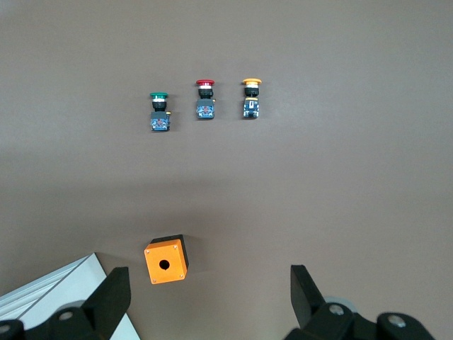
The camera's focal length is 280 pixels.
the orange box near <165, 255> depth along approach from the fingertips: 38.8 cm
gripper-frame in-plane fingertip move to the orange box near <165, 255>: 11.4 cm to the left; 16.1 cm down
